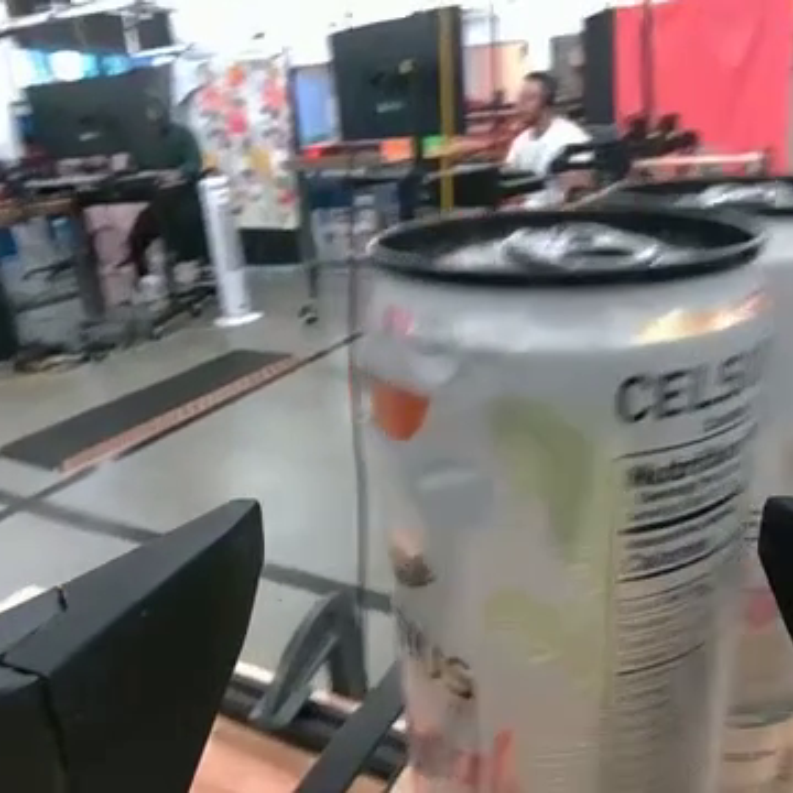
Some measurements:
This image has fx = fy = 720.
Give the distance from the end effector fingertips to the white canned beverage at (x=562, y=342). About 41 mm from the white canned beverage at (x=562, y=342).
